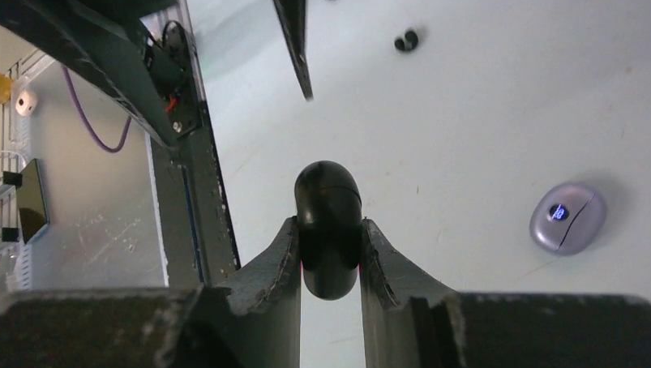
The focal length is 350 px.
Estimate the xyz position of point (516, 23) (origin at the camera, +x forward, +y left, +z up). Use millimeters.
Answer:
(349, -196, 164)

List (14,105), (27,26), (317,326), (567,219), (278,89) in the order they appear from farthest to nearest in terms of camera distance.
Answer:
(14,105) > (278,89) > (317,326) > (567,219) > (27,26)

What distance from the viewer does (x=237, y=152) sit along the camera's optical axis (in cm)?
48.5

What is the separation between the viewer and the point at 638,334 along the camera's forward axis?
0.030m

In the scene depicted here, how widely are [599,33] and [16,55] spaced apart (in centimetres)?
113.9

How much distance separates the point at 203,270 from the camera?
0.469 metres

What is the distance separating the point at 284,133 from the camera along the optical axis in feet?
1.491

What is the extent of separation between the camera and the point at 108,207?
58.6cm

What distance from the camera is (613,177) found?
0.290 metres

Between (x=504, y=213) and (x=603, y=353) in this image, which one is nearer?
(x=603, y=353)

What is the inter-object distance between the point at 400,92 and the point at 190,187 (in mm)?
321

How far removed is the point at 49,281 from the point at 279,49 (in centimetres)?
57.2

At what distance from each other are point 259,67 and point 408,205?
291 millimetres

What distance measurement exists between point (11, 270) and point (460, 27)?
34.55 inches

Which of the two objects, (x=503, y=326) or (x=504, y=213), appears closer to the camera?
(x=503, y=326)

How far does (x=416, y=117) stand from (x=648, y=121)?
0.200 meters

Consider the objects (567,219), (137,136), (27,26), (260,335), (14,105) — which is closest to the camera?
(260,335)

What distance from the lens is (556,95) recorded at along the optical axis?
1.055ft

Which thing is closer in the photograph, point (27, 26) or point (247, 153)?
point (27, 26)

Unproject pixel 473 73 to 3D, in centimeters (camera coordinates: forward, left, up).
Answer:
(35.9, -15.5, 11.6)

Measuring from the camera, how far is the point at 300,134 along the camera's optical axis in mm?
443

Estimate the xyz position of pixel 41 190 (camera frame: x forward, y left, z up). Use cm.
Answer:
(68.6, 55.1, -1.3)

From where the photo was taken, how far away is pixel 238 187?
47.2cm
